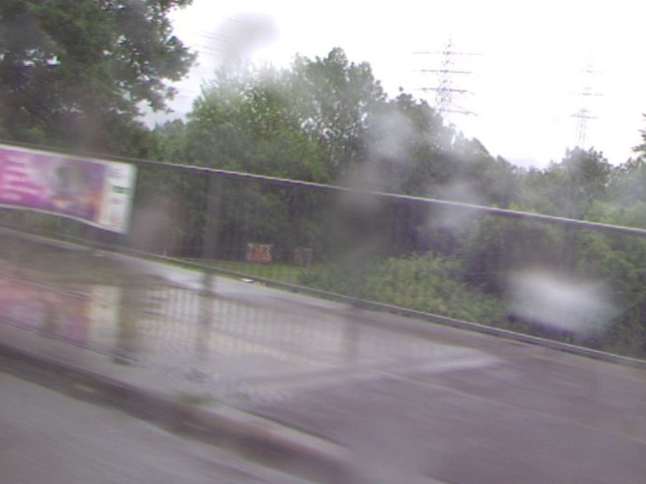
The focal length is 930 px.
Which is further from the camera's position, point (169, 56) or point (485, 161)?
point (485, 161)

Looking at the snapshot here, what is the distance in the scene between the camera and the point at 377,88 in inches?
2702

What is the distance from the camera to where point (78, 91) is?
1297 inches

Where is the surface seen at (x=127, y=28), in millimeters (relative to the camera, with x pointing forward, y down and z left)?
(36928, -7862, 7329)

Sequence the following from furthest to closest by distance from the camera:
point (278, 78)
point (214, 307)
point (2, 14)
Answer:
point (278, 78) → point (2, 14) → point (214, 307)

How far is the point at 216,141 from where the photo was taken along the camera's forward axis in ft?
190

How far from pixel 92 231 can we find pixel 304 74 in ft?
183

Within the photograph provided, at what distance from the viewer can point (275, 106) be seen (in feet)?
197

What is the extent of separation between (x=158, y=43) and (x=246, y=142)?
68.6 ft

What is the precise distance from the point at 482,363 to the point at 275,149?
54510mm

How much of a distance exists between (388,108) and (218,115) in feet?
54.8

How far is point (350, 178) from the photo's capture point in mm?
72049

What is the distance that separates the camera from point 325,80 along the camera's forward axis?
222 feet

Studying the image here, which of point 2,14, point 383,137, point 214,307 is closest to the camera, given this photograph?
point 214,307

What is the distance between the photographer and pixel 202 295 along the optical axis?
32.5 ft

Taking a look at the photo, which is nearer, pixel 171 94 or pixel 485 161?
pixel 171 94

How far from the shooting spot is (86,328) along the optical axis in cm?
1202

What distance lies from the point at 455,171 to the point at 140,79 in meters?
37.0

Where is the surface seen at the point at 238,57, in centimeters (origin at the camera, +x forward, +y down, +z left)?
(6302, -1184, 544)

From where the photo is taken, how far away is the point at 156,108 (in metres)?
38.4

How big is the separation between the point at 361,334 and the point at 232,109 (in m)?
51.5

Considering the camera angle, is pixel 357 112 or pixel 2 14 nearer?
pixel 2 14

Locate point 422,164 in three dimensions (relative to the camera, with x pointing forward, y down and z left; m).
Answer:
(69.36, -5.65, -7.44)
